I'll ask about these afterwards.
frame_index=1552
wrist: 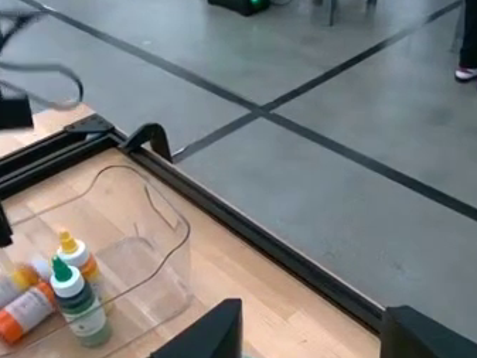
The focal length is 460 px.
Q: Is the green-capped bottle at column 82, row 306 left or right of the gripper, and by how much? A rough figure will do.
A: 19 cm to the left, roughly.
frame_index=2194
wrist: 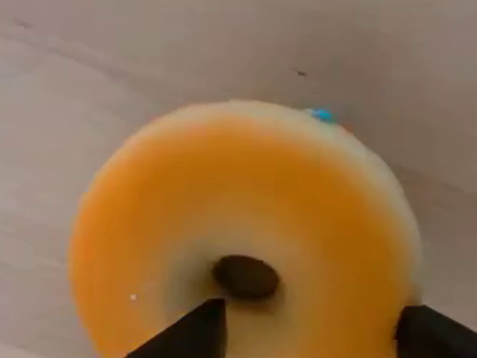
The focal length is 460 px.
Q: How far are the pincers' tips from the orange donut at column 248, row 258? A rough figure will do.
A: 2 cm from the fingertips.
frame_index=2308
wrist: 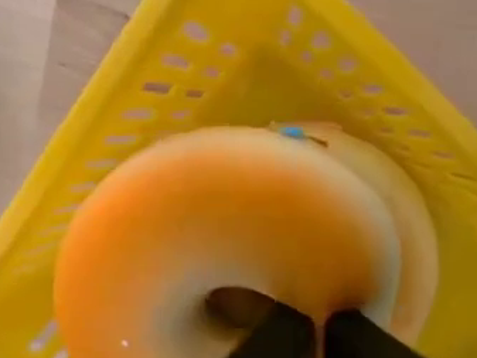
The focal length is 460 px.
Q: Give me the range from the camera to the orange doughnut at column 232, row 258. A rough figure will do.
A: 9 cm or so.
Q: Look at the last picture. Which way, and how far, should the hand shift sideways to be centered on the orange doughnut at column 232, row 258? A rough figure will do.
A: 2 cm to the left, roughly.
